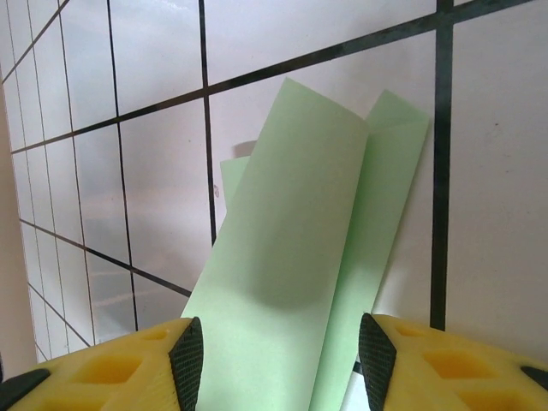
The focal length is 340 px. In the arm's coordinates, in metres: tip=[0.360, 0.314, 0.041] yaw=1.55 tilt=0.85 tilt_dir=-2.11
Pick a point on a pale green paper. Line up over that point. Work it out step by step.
Pale green paper: at (261, 299)
Going straight down, the gripper lands at: (328, 312)
Offset right in the image ≈ -0.018 m
Offset up in the image ≈ 0.003 m
Image right, in the arm's axes = (cos(yaw), sin(yaw)) = (cos(1.55), sin(1.55)) = (0.021, 1.000)
Image up, in the arm's axes = (-sin(yaw), cos(yaw)) = (-1.000, 0.021)
Move = offset right × image right + offset up × image up = -0.018 × (0.021, 1.000) + 0.003 × (-1.000, 0.021) = (-0.003, -0.018) m
Goal = tip + move = (0.360, 0.314) + (-0.003, -0.018) = (0.357, 0.296) m
Distance to move = √((-0.003)² + (-0.018)²) = 0.018 m
Lined up before moving (within 0.02 m)? 0.018 < 0.02, so yes
